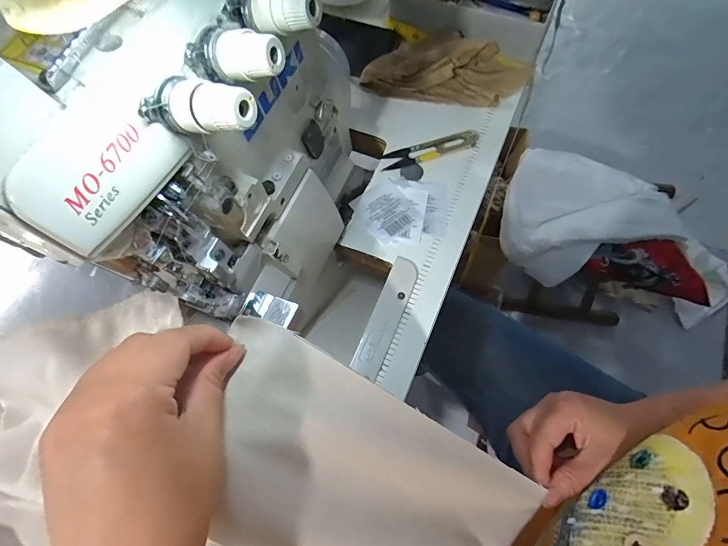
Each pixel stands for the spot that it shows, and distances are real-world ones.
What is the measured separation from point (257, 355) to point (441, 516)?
0.172m

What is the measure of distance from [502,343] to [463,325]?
2.30 inches

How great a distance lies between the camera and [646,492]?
26.1 centimetres

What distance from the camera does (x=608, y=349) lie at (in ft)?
3.660

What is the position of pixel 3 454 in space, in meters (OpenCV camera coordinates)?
(-0.259, 0.130, 0.282)

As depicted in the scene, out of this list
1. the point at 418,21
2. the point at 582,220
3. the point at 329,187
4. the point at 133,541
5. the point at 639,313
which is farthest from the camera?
the point at 639,313

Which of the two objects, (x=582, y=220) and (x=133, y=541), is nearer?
(x=133, y=541)

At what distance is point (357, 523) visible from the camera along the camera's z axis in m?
0.243

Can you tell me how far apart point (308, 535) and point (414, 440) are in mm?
85

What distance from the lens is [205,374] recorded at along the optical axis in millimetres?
212

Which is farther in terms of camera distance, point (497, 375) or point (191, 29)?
point (497, 375)

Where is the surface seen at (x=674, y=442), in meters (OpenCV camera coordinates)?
(0.212, 0.116, 0.269)

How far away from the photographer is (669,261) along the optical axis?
83.5 centimetres

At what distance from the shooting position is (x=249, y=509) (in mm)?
222

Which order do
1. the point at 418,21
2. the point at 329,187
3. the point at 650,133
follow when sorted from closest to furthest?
the point at 329,187
the point at 418,21
the point at 650,133

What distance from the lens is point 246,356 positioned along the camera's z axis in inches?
9.39

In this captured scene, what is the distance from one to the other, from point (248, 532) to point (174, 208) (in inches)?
7.23

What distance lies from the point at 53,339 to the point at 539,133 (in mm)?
1502

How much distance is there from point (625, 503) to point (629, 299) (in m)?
1.054

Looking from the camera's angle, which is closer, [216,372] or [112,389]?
[112,389]

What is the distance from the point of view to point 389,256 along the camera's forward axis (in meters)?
0.367

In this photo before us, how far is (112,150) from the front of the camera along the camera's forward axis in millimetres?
167

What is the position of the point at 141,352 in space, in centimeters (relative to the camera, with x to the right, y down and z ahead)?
(-10.3, 3.7, 18.1)
